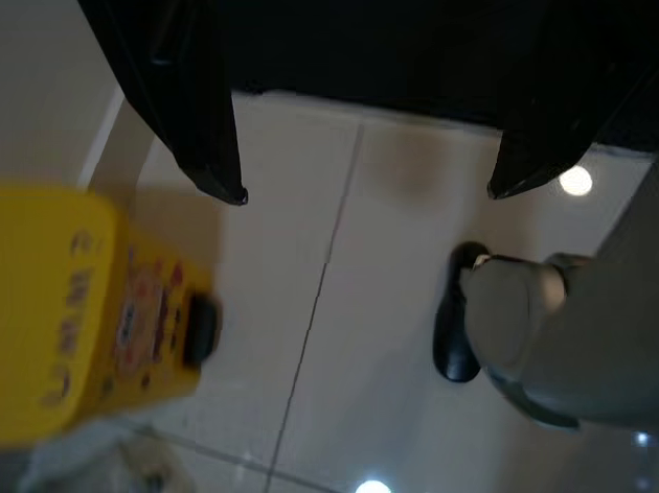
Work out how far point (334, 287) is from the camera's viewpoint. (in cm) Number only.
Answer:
56.2
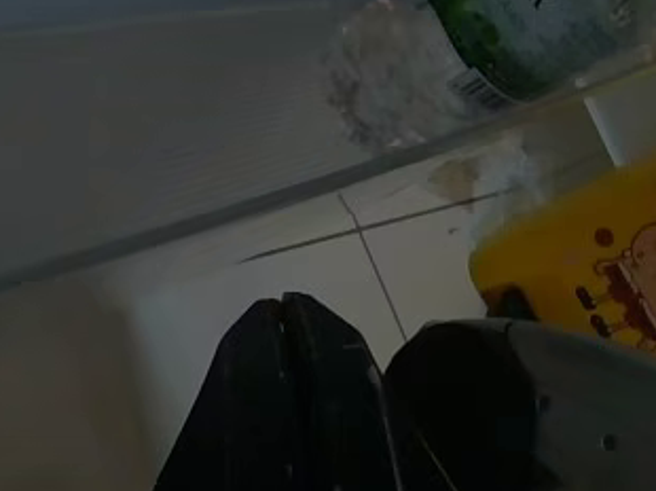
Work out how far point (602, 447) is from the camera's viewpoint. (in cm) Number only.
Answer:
29.6
